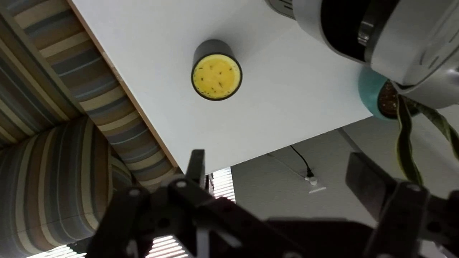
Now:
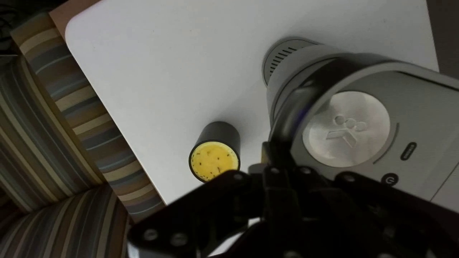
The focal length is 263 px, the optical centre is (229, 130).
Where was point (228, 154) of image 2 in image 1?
[230, 69]
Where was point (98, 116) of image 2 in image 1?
[71, 35]
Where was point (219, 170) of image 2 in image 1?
[221, 86]
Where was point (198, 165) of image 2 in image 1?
[200, 80]
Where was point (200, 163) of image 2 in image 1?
[201, 78]
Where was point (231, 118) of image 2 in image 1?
[226, 35]
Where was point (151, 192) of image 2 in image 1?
[136, 120]
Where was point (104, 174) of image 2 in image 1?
[81, 103]
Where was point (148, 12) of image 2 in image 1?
out of view
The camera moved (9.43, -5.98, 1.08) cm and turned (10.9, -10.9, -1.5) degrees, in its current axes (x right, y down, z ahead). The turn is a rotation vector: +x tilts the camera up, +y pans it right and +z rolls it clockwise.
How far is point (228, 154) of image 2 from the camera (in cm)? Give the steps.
Same point in image 1: (230, 69)
Lens distortion: small
Without the rotation = (230, 69) rotated by (-10.9, 10.9, 1.5) degrees = (281, 120)
Shift in x = 281 - 228 = 53 px
Pixels from centre = 281 - 229 = 52 px
Depth = (focal length * move right - pixels from centre * move ahead) / shift = (263 * 9.43 - 52 * 1.08) / 53 = (2480.09 - 56.16) / 53 = 2423.93 / 53 = 45.7 cm
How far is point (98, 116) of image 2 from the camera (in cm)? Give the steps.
Same point in image 1: (71, 35)
Lens distortion: small
Without the rotation = (71, 35) rotated by (-10.9, 10.9, 1.5) degrees = (140, 91)
Shift in x = 140 - 98 = 42 px
Pixels from centre = 140 - 229 = -89 px
Depth = (focal length * move right - pixels from centre * move ahead) / shift = (263 * 9.43 - (-89) * 1.08) / 42 = (2480.09 - (-96.12)) / 42 = 2576.21 / 42 = 61.3 cm
